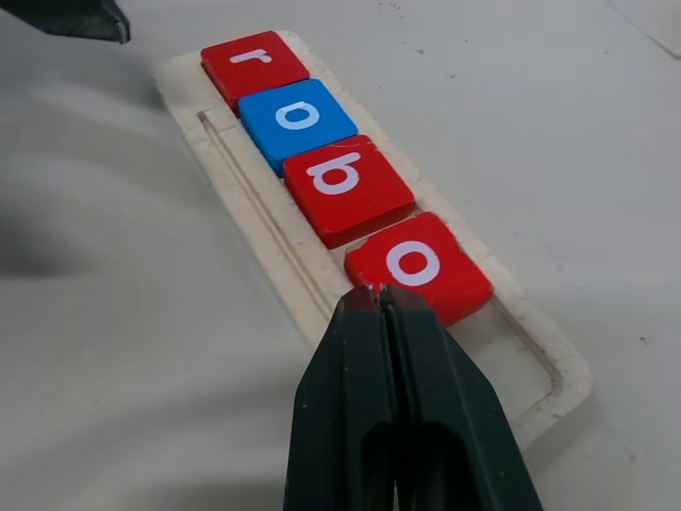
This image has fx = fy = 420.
Compared with the surface at (x=161, y=460), is the surface at (x=610, y=315) farther from the camera?
Answer:
yes
What's the range from the camera to the surface at (x=365, y=136)? Round it. Answer in a sentence.
Answer:
The estimated depth of the surface at (x=365, y=136) from the camera is 13 cm.
The surface at (x=332, y=338) and the surface at (x=560, y=441): which one is nearer to the camera? Answer in a sentence.
Answer:
In this photo, of the surface at (x=332, y=338) and the surface at (x=560, y=441), the one closer to the camera is the surface at (x=332, y=338).
Is the surface at (x=527, y=253) in front of the surface at (x=94, y=416), as seen from the camera?
Answer:
no
